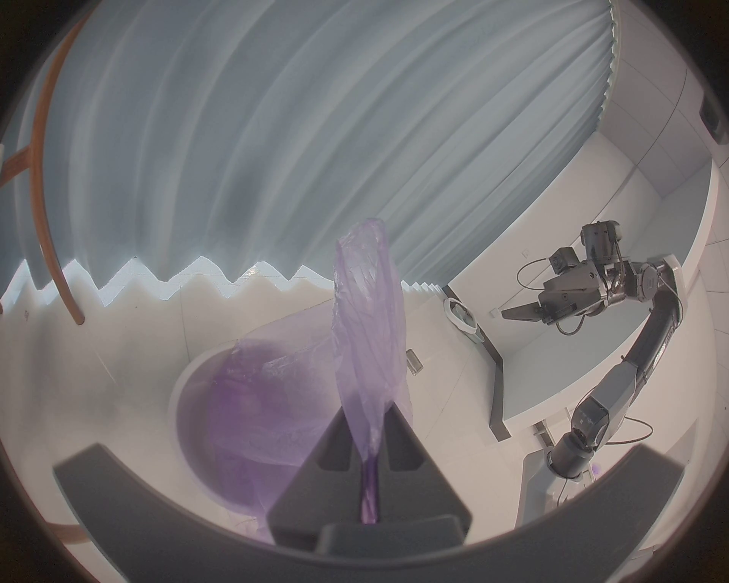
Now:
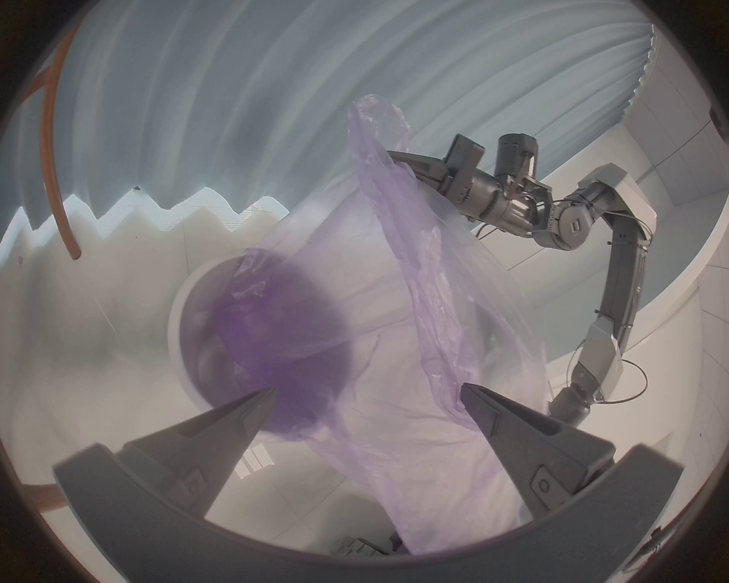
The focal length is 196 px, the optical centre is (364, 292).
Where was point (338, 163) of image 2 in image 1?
[325, 228]
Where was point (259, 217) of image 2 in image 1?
[254, 282]
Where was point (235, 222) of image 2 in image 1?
[231, 290]
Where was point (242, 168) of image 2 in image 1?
[233, 240]
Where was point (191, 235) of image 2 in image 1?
[188, 304]
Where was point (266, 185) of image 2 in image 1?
[259, 251]
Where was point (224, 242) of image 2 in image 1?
[220, 310]
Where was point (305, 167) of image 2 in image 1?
[295, 233]
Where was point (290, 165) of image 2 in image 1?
[280, 232]
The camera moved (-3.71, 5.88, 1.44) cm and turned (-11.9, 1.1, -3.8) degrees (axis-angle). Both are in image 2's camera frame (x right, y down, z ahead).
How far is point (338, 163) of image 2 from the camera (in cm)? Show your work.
Same point in image 1: (325, 228)
Lens distortion: too large to triangulate
Depth by eye ≈ 51.0 cm
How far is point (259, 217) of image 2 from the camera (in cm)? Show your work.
Same point in image 1: (254, 282)
Lens distortion: too large to triangulate
Depth by eye ≈ 56.8 cm
